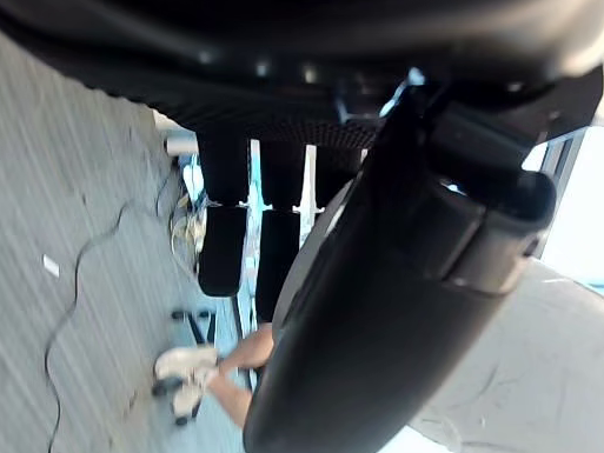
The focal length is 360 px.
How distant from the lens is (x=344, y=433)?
7.2cm

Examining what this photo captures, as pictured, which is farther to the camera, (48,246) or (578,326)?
(48,246)

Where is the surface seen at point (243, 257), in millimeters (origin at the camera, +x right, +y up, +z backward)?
(-26, -13, -161)

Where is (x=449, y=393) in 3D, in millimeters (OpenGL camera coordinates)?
(41, -47, -95)

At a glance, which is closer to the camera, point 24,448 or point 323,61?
point 323,61

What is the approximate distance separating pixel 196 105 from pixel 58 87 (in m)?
1.401

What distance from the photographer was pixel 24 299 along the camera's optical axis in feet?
3.501

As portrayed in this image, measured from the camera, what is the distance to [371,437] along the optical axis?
0.072 meters

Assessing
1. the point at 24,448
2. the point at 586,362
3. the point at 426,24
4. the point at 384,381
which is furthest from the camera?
the point at 24,448

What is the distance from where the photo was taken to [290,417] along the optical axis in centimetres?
7.4

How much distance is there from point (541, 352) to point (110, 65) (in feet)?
0.381

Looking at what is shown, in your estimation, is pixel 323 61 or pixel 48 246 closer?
pixel 323 61

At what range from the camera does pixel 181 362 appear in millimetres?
1776

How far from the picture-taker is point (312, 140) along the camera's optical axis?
107mm

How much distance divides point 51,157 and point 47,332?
521 millimetres

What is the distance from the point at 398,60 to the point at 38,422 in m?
1.425

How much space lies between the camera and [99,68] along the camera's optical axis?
0.196ft

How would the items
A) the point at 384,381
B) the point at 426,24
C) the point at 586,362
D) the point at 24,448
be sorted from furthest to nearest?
1. the point at 24,448
2. the point at 586,362
3. the point at 384,381
4. the point at 426,24

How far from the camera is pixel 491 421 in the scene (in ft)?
0.309

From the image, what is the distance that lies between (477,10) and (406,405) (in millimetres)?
68

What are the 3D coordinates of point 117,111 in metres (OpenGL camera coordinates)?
(-0.705, 0.445, -1.475)

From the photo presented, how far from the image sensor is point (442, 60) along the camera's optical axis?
49 millimetres

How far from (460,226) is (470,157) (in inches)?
0.45
